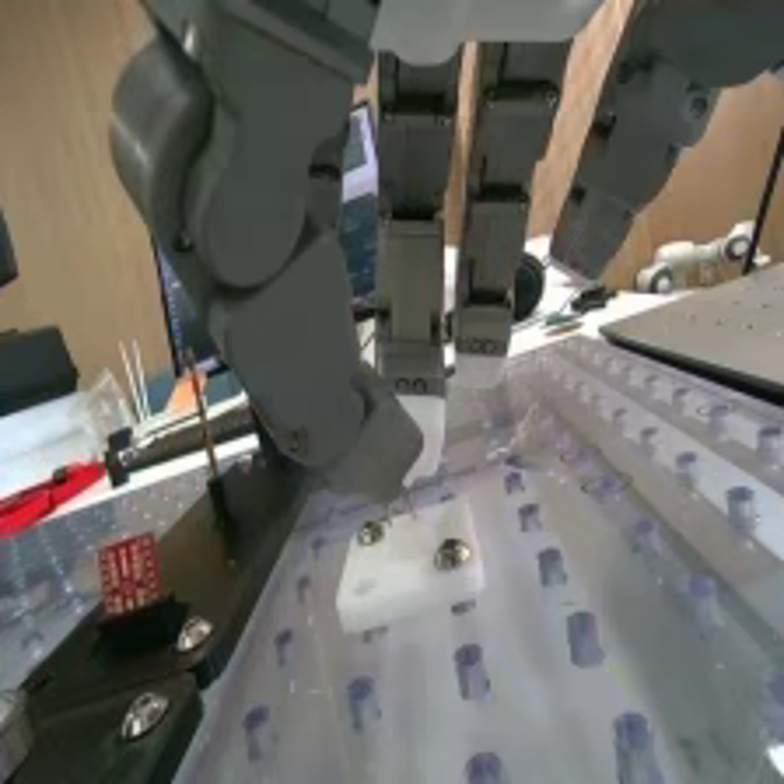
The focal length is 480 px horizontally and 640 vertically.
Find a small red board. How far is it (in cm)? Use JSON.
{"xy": [127, 568], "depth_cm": 15.0}
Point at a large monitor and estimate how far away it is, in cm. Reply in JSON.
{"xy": [362, 166], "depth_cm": 95.6}
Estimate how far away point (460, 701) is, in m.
0.096
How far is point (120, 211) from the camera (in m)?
2.745
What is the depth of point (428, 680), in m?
0.104
